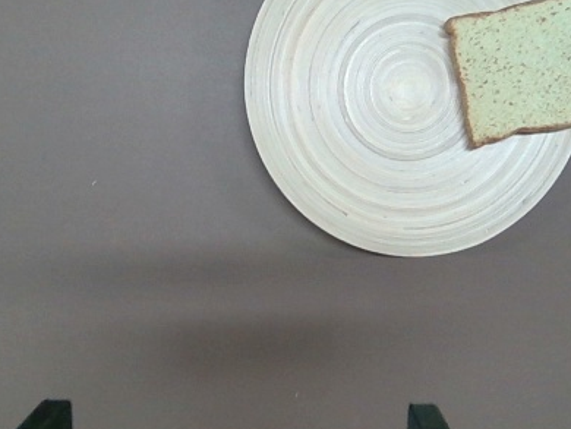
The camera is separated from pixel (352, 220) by 51 centimeters.
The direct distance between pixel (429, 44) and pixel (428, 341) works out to 28 centimeters.
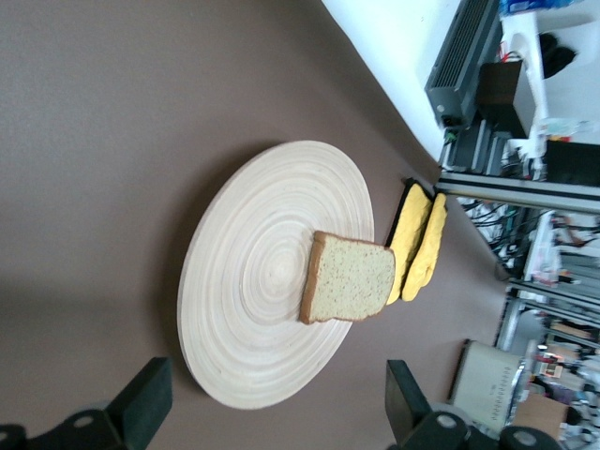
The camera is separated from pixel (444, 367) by 110 centimeters.
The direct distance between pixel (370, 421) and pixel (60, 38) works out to 78 centimeters.
